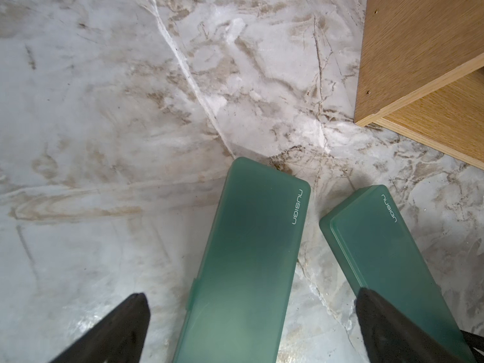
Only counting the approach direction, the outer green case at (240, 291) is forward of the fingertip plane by 0.038m.
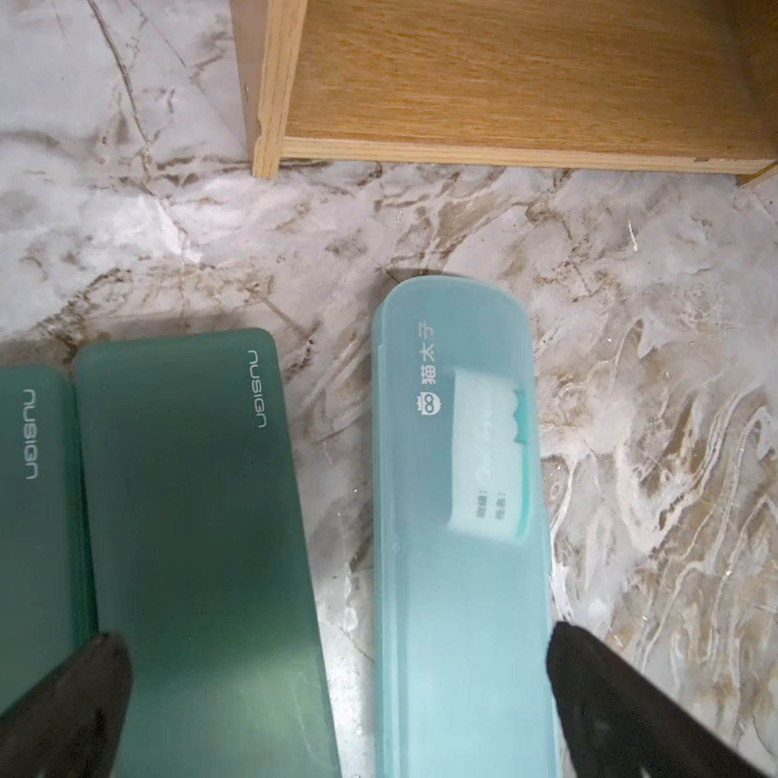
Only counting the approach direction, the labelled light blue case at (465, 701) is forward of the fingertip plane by 0.040m.
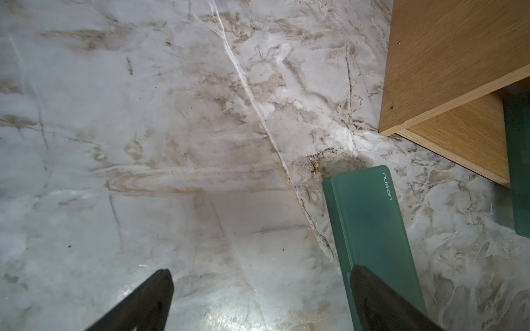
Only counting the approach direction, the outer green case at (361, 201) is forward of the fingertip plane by 0.086m.
